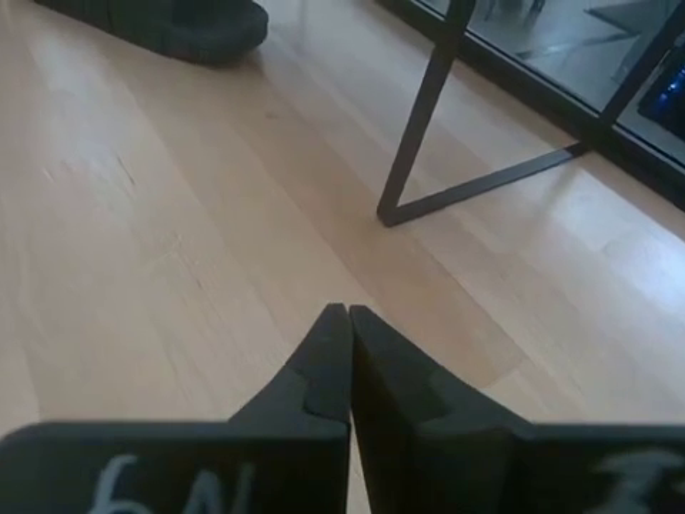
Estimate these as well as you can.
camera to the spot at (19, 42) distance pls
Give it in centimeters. The spot at (19, 42) sits about 31.2 cm away.
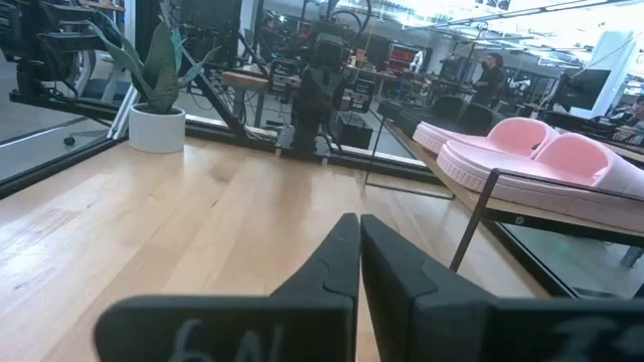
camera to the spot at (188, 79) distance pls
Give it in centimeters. The spot at (188, 79) sits about 63.0 cm away.
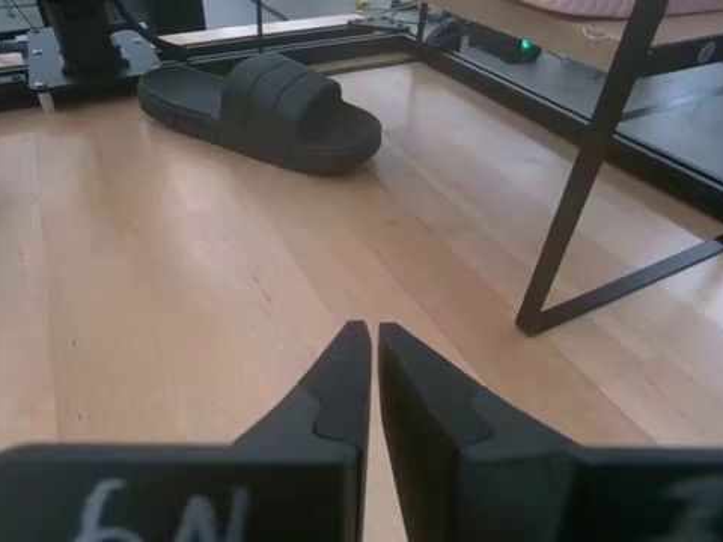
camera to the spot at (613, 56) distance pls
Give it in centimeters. The spot at (613, 56) sits about 17.2 cm away.
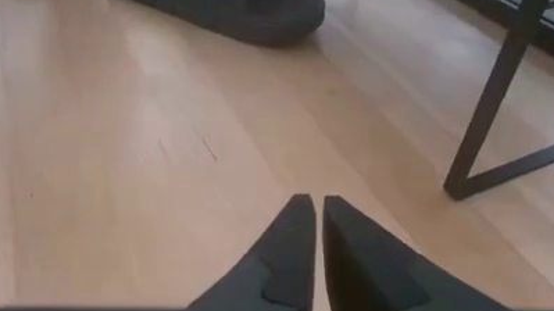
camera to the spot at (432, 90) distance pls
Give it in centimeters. The spot at (432, 90) sits about 34.4 cm away.
